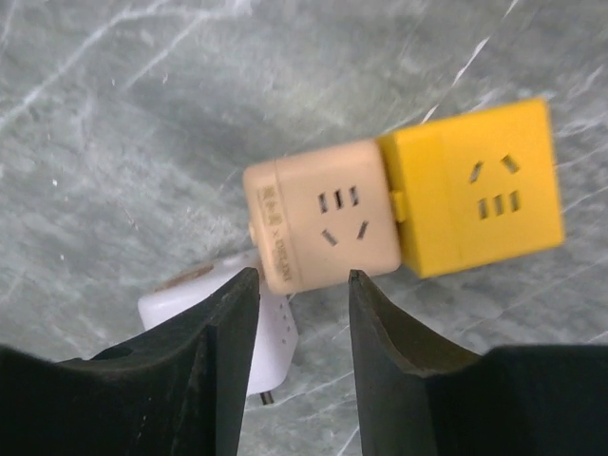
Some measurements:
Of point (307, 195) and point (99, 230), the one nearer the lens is point (307, 195).
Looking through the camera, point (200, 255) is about 23.9 cm away.
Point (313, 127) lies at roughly 21.8 cm from the camera.
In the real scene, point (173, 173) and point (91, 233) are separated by 6.3 cm, point to point.
